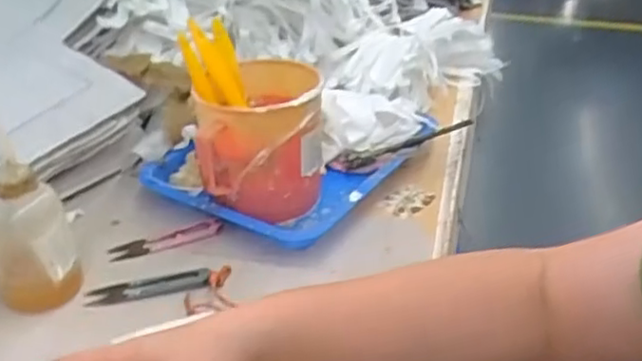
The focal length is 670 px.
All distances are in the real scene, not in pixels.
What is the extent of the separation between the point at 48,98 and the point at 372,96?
0.355m

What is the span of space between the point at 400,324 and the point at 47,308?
11.83 inches

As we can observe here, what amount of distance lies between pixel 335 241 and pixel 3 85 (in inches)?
15.70

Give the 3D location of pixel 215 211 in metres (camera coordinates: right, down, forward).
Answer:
(-0.098, 0.028, 0.620)

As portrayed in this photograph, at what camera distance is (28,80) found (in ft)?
2.346

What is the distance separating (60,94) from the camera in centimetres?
72.3

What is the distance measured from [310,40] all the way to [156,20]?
18.7 centimetres

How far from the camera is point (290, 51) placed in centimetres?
82.4

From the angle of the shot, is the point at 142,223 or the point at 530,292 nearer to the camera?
the point at 530,292

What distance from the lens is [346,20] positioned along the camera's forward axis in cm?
83.3

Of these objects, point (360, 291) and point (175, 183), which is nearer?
point (360, 291)

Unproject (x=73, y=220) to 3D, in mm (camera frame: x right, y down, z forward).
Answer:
(-237, 39, 643)

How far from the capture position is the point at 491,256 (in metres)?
0.413

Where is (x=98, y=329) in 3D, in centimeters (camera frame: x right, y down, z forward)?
(-17.3, 11.5, 52.2)

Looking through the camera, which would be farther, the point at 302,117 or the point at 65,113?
the point at 65,113

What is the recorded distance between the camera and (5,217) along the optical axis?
1.658ft

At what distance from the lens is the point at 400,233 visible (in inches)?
24.59

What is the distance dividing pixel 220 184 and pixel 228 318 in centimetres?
22.5

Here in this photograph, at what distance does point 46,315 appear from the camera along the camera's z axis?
0.531 metres

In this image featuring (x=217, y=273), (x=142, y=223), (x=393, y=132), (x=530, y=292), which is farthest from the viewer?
(x=393, y=132)

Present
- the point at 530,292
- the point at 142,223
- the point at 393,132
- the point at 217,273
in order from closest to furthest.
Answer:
the point at 530,292, the point at 217,273, the point at 142,223, the point at 393,132

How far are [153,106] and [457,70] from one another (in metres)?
0.421

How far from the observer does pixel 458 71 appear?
92.9cm
